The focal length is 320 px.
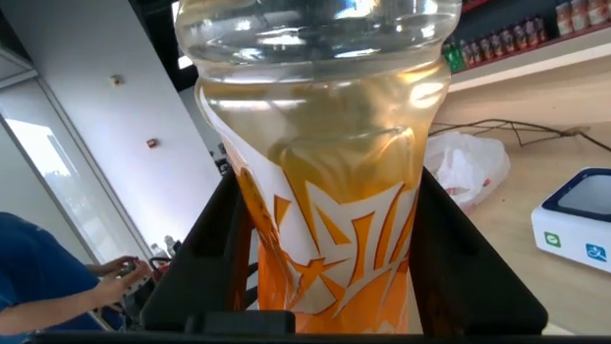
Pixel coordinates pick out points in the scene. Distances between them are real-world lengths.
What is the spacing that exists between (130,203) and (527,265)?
2.98m

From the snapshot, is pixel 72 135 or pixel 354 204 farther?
pixel 72 135

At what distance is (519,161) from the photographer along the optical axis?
2.208 ft

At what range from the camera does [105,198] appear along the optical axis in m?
2.72

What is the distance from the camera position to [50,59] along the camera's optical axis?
2.51m

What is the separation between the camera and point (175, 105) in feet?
9.01

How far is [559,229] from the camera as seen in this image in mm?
378

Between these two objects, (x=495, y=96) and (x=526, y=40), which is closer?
(x=495, y=96)

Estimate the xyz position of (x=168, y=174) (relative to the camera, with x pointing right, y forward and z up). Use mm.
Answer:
(-1183, 2770, -21)

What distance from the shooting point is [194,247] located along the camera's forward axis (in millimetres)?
80

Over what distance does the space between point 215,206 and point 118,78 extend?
2994mm

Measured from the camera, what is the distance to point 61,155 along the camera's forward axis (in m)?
2.62

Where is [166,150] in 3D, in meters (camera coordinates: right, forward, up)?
(-1.188, 2.741, 0.182)

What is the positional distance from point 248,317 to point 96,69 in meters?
3.08

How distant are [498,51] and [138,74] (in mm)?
2644

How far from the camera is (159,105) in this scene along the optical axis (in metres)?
2.68

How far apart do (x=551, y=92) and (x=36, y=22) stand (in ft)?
10.84

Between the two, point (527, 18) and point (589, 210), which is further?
point (527, 18)

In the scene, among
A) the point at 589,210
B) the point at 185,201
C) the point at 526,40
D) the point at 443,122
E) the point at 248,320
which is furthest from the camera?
the point at 185,201

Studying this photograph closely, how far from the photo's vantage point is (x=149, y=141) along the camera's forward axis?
2684 millimetres

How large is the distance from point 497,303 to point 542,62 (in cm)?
72.0

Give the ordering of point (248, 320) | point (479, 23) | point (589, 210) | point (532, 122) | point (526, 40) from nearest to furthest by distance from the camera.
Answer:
point (248, 320)
point (589, 210)
point (532, 122)
point (526, 40)
point (479, 23)

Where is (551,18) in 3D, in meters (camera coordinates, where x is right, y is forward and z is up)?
(1.476, 1.931, 0.924)
